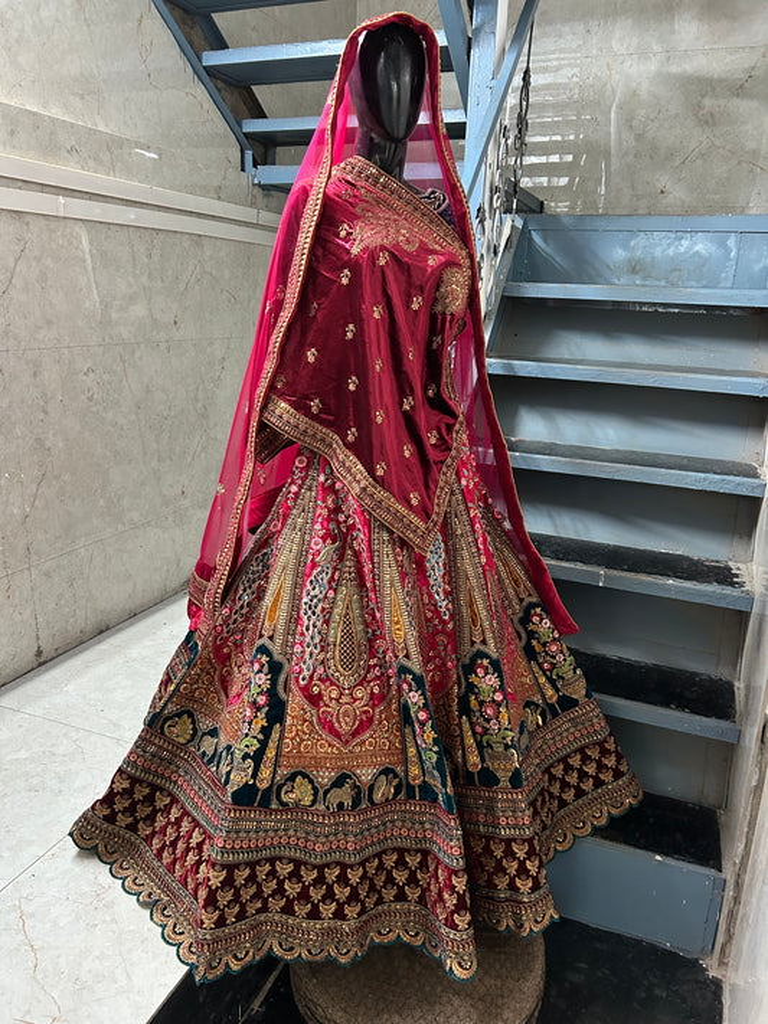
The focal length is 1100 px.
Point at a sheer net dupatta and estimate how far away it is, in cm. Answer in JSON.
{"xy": [280, 311], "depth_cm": 190.1}
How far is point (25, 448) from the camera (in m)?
2.804
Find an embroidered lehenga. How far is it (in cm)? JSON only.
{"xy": [360, 612], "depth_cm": 191.3}
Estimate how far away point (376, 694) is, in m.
1.901
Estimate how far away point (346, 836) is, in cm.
187.2
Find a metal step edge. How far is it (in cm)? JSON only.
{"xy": [639, 473], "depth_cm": 240.1}
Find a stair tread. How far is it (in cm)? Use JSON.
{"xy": [636, 457], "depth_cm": 254.5}
